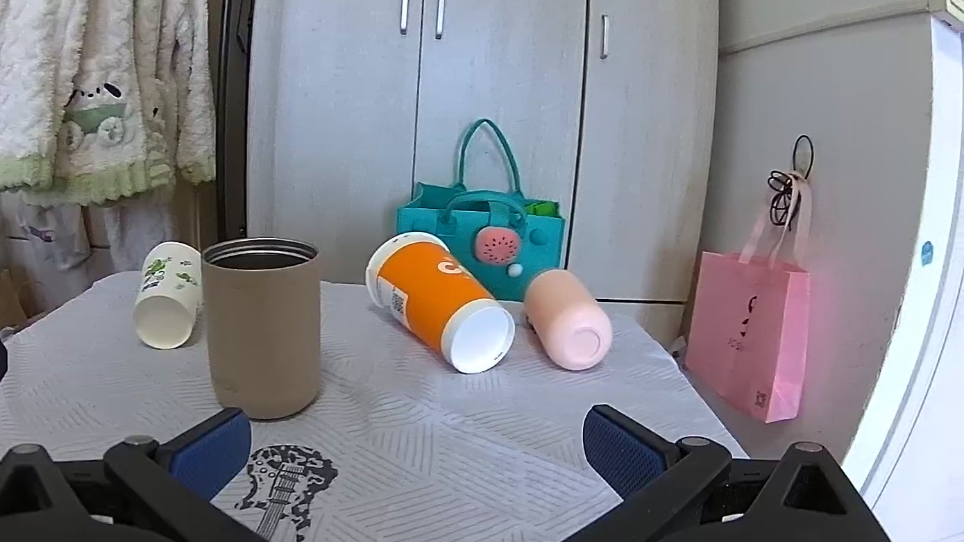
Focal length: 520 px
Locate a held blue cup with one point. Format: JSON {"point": null}
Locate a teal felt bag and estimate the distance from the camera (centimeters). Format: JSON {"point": [482, 234], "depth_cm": 84.3}
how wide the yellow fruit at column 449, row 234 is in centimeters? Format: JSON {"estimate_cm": null}
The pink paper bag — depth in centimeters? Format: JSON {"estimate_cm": 77.6}
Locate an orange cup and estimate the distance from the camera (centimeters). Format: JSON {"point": [441, 300], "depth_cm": 39.3}
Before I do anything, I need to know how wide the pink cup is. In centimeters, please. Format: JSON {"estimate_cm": 5.6}
